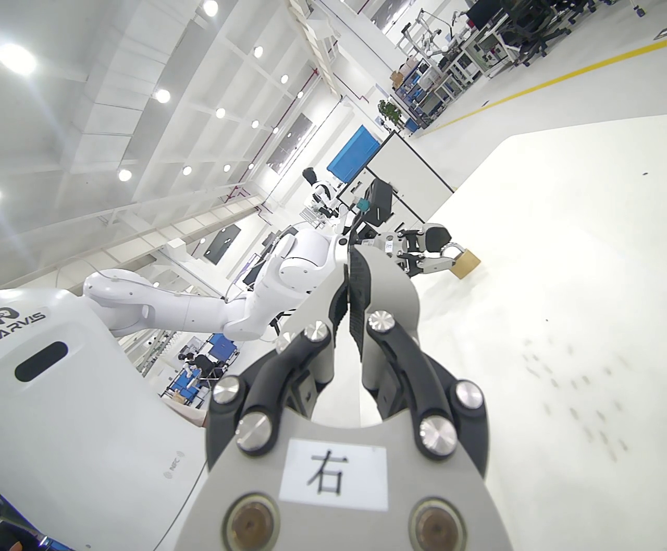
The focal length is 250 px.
Operator: How far does the spot at x=491, y=283 lie from the point of view of this shot? Report lengths in centimeters. Just the number.
Robot: 34.4
Operator: does the spot at x=210, y=306 exceed 30cm in distance from the camera
Robot: yes
Operator: Camera-to-spot at x=140, y=243 range? Report lengths in centimeters. Just the number.
Robot: 463.3
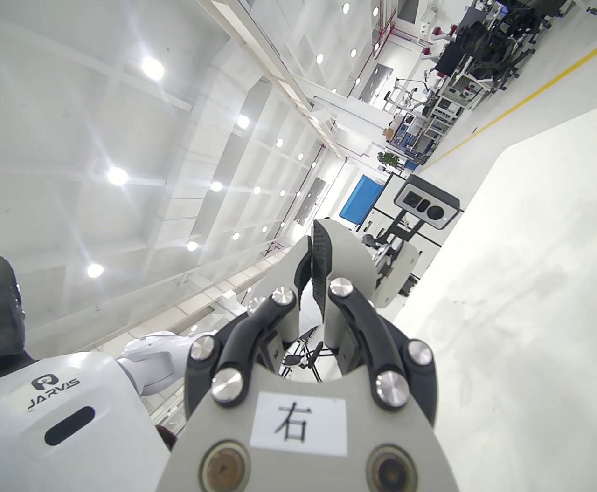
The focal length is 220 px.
Operator: How far does the spot at x=465, y=231 lie from the point of view of this shot? Report lengths in centimeters. Just the number.
Robot: 48.8
Operator: does the spot at x=201, y=104 exceed 190cm in distance from the camera
Robot: yes
Operator: Camera-to-spot at x=188, y=300 range? Report lengths in centimeters. Just the number.
Robot: 511.3
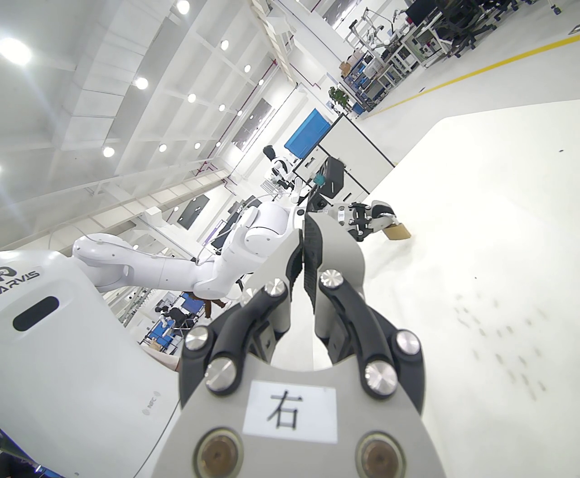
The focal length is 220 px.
Operator: How far does the spot at x=405, y=223 lie from the point of view of this shot? Report lengths in centimeters. Just the number.
Robot: 43.0
Operator: does the spot at x=416, y=27 exceed 800cm in distance from the camera
Robot: no
Operator: Camera-to-spot at x=173, y=160 range? Report lengths in centimeters. Just the number.
Robot: 540.0
